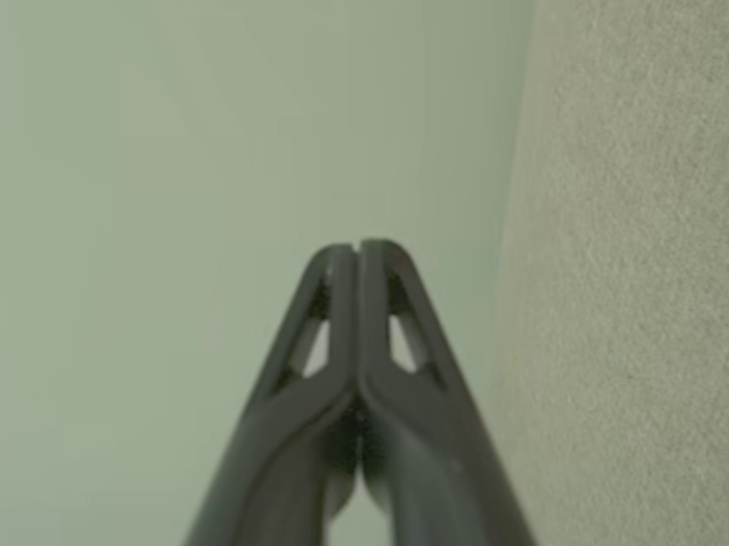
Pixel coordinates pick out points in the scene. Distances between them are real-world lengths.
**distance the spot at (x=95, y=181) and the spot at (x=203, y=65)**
Approximately 17.4 centimeters

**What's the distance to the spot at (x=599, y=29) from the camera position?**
Approximately 33.2 centimeters

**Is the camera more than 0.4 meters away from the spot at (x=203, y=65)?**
Yes

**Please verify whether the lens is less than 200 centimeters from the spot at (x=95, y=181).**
Yes

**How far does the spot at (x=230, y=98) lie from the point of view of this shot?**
Approximately 80.9 centimeters

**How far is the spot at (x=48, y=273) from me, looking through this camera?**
Approximately 90.6 centimeters

